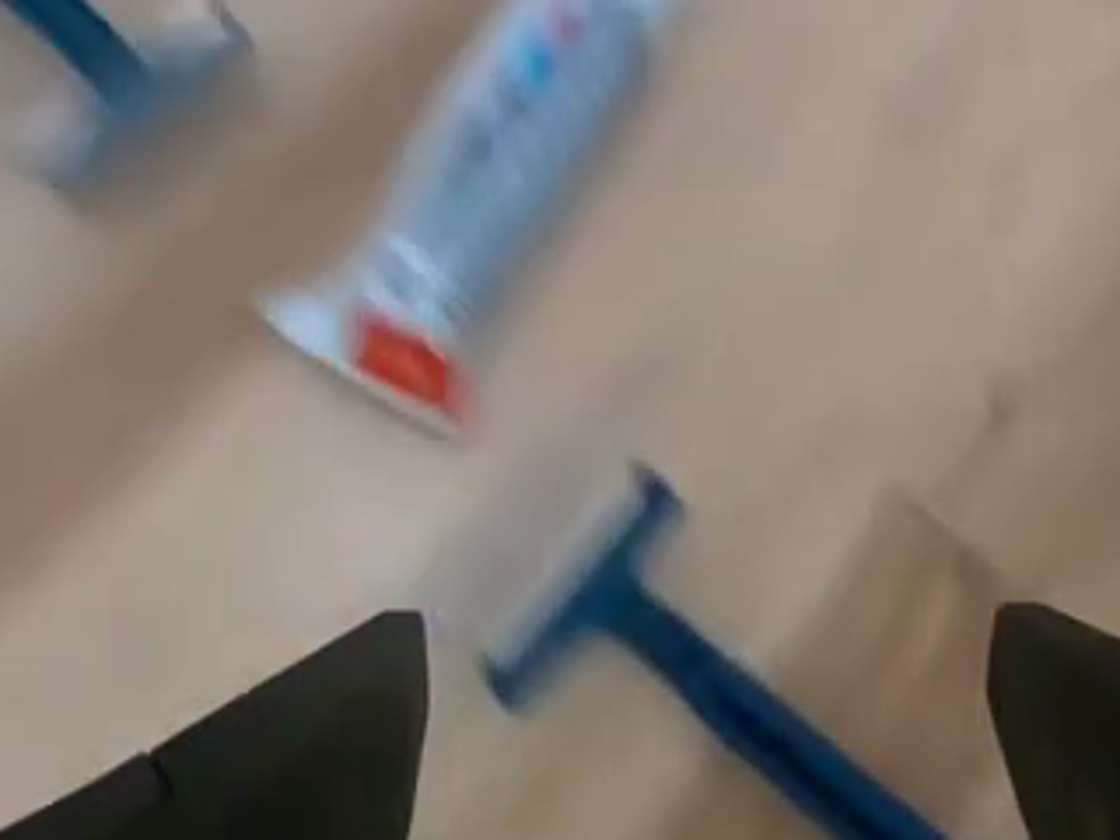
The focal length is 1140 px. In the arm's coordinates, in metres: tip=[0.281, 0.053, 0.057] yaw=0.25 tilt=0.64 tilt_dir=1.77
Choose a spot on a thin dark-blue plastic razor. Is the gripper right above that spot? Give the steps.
Thin dark-blue plastic razor: pixel (771, 726)
Where the gripper would land: (669, 689)
Error right in the picture ≈ 0.015 m
Error up in the picture ≈ -0.005 m
Picture right, in the arm's axes = (cos(yaw), sin(yaw)) = (cos(0.25), sin(0.25)) = (0.969, 0.247)
Picture up, in the arm's axes = (-sin(yaw), cos(yaw)) = (-0.247, 0.969)
Move = error right · picture right + error up · picture up = 0.015 · (0.969, 0.247) + (-0.005) · (-0.247, 0.969) = (0.016, -0.001) m
Goal = tip + move = (0.281, 0.053) + (0.016, -0.001) = (0.297, 0.052) m
Length of the move = √(0.016² + (-0.001)²) = 0.016 m
Lined up (within 0.02 m)? 0.016 < 0.02, so yes
